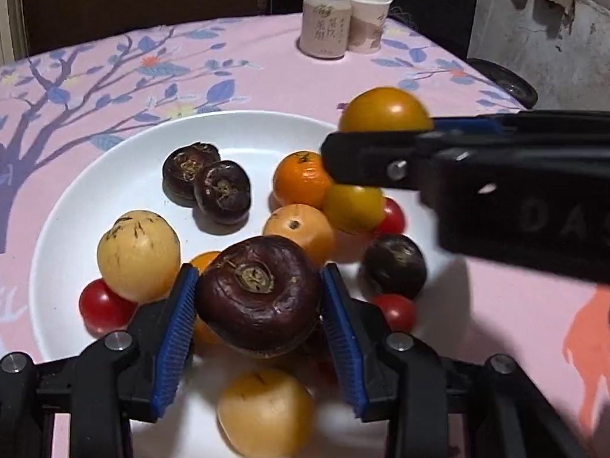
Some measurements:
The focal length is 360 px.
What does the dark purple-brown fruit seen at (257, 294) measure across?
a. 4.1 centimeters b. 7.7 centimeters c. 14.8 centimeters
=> a
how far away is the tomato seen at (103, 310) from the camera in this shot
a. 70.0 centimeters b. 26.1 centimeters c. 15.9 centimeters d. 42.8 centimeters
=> c
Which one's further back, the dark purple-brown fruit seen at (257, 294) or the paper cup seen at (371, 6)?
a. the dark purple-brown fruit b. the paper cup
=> b
